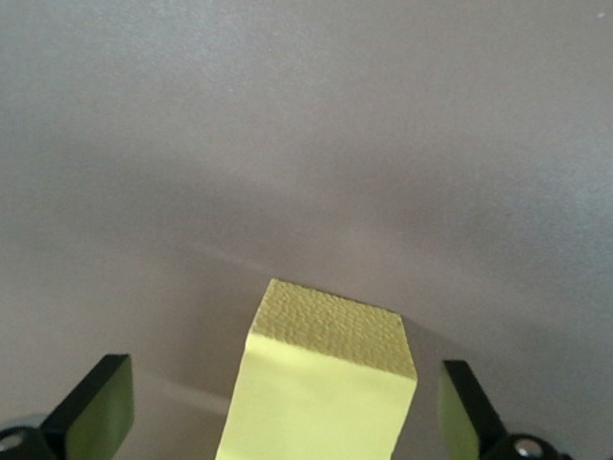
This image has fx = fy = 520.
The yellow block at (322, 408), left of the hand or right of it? right
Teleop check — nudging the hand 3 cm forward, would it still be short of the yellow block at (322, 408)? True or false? false
